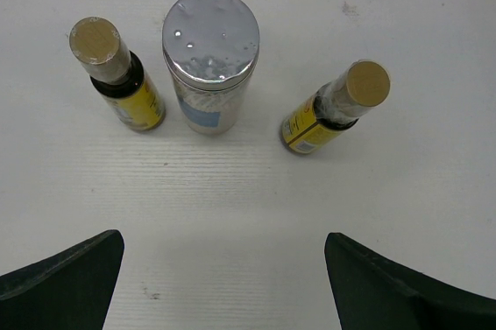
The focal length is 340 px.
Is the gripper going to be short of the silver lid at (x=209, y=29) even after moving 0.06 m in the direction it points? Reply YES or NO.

YES.

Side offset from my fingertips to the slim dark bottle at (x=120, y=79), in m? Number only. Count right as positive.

-0.070

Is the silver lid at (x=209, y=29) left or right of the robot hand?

left

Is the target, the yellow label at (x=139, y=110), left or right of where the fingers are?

left

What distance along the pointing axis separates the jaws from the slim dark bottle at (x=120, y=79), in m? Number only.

0.116

